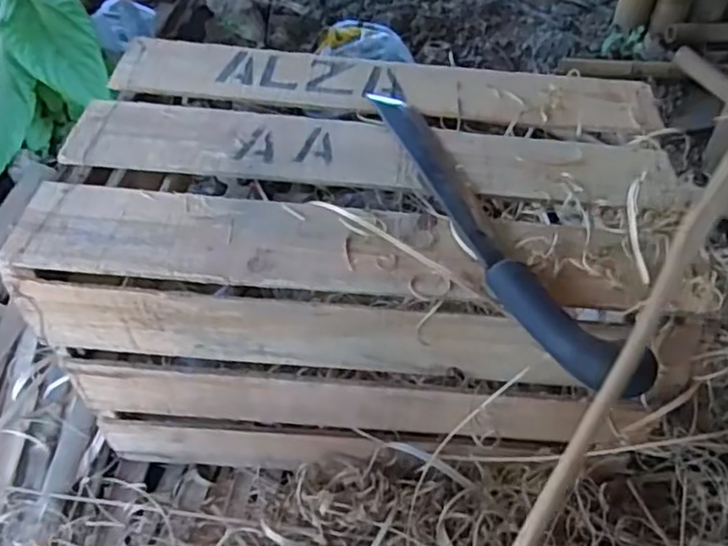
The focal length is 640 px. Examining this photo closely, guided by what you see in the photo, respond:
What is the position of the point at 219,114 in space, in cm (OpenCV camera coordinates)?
(-14.4, -15.9, 65.3)

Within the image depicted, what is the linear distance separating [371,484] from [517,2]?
126.9 cm

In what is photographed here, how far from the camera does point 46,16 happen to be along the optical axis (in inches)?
34.85

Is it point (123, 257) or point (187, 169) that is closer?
point (123, 257)

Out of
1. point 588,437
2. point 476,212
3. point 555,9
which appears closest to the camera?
point 588,437

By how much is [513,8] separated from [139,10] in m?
0.857

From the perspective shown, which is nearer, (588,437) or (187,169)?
(588,437)

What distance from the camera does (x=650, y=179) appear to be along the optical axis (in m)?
0.587

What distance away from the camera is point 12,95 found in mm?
920

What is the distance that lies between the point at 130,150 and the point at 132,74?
123mm

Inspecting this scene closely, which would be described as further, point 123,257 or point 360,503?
point 360,503

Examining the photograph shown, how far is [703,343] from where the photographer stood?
1.696 feet

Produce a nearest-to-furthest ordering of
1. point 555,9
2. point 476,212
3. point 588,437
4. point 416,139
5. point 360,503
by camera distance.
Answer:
point 588,437 → point 476,212 → point 416,139 → point 360,503 → point 555,9

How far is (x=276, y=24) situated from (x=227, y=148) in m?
0.982

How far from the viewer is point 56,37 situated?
2.900 feet

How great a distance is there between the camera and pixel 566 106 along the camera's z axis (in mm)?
679

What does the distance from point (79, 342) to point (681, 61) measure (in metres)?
1.282

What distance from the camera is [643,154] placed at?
0.629 meters

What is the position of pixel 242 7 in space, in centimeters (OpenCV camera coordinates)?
(-26.3, -57.8, 141.2)

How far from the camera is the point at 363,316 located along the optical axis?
1.767ft

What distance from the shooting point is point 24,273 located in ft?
1.786

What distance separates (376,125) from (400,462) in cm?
36.3

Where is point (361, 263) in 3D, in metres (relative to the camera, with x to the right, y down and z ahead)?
(-0.002, -0.008, 0.536)
